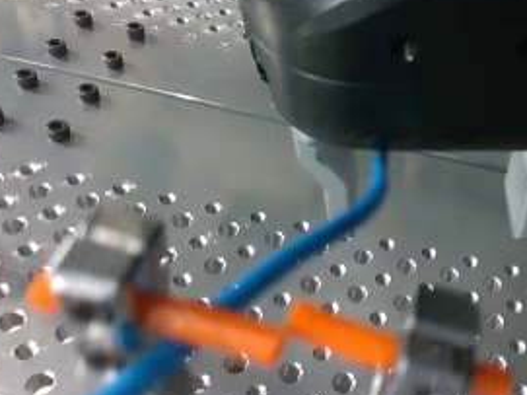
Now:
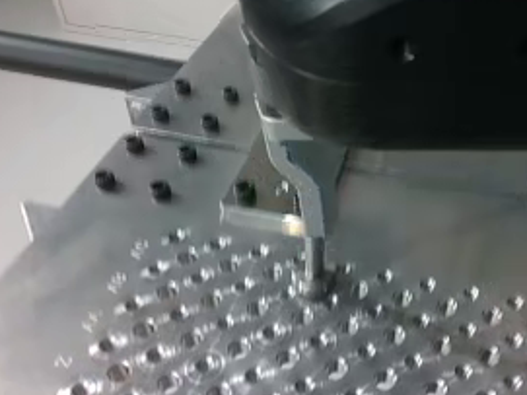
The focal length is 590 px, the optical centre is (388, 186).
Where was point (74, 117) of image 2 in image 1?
out of view
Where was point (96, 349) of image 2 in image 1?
out of view
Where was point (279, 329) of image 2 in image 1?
out of view
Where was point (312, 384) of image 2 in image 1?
out of view
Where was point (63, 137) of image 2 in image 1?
out of view
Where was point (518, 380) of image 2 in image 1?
out of view
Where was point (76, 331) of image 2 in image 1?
out of view
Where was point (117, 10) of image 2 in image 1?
out of view
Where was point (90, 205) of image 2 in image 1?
out of view
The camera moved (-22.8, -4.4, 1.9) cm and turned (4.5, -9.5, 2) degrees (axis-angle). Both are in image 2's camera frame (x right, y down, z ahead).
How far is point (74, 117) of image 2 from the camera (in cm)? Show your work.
Match in image 1: out of view, so can't triangulate
Depth by eye ≈ 153.6 cm
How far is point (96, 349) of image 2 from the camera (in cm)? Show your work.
Match in image 1: out of view, so can't triangulate
Depth by eye ≈ 23.5 cm
